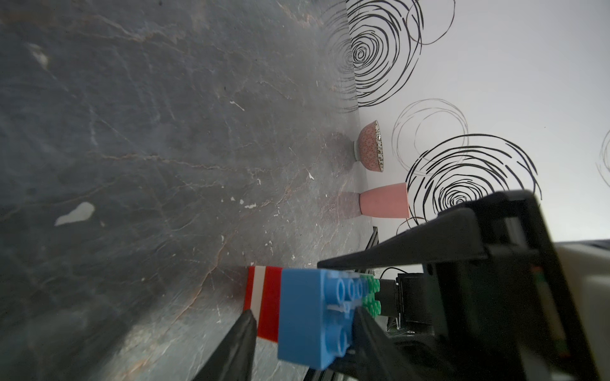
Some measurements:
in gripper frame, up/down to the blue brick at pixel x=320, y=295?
2 centimeters up.
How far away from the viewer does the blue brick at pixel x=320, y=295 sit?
8 centimeters.
